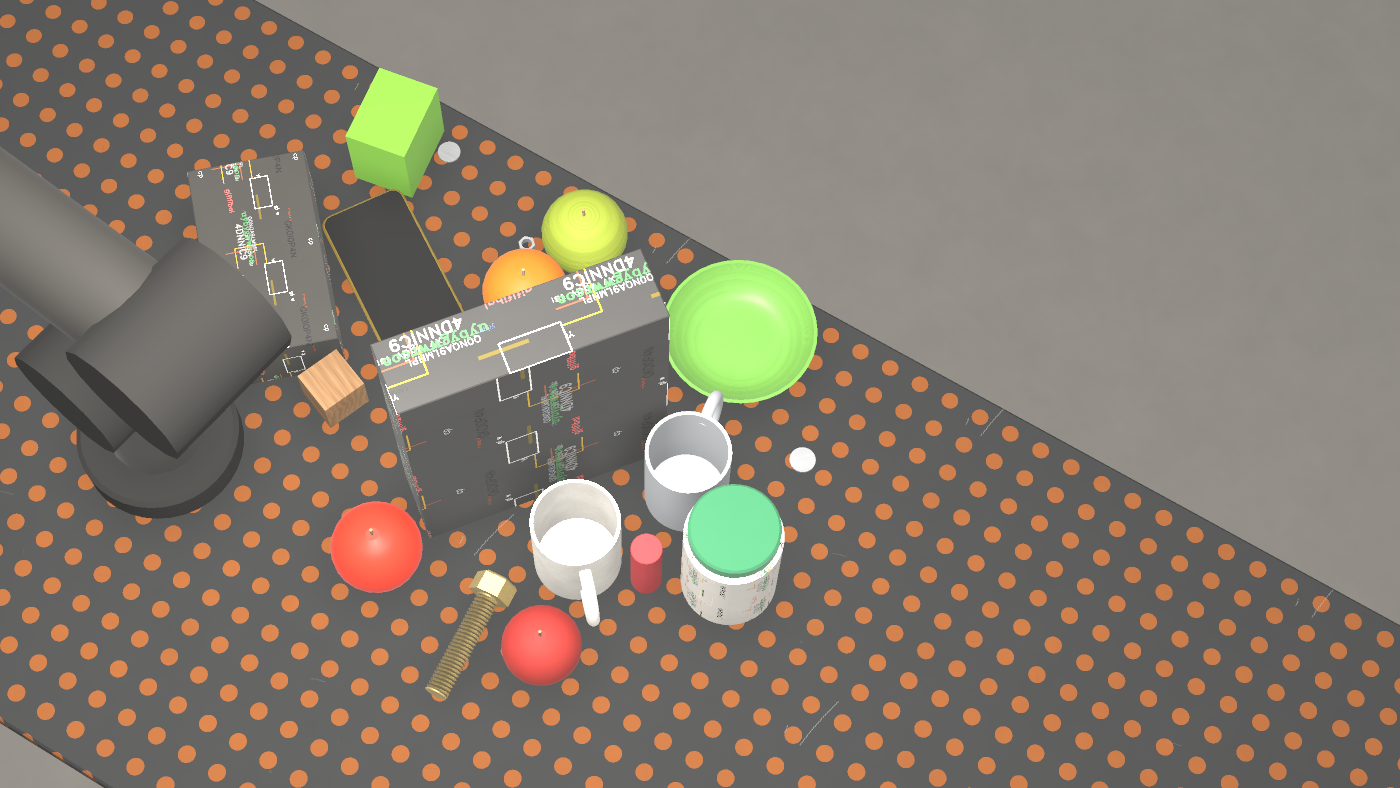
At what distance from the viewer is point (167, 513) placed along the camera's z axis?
1.911 metres

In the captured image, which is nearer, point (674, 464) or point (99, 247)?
point (99, 247)

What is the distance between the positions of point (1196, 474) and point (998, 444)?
86.5cm

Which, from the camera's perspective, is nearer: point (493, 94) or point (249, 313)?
point (249, 313)

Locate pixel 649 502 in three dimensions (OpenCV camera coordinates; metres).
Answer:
(-0.041, 0.089, 1.918)

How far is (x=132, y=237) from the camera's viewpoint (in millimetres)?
2018

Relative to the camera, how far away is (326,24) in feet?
9.704

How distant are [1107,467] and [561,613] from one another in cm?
47.7

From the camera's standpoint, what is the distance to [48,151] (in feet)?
6.713

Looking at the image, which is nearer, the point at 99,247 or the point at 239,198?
the point at 99,247

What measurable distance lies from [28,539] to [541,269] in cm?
47.4

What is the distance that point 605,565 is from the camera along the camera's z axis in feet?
6.074

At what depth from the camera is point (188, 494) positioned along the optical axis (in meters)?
1.897

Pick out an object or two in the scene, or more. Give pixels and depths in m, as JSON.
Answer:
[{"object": "jar", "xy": [731, 554], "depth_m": 1.782}, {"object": "bowl", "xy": [741, 331], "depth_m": 1.995}]

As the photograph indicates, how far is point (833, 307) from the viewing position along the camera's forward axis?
2831 mm

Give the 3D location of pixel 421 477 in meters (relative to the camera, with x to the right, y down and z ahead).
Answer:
(-0.213, 0.064, 1.792)

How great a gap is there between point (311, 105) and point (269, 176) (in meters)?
0.120

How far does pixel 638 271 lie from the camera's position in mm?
1707
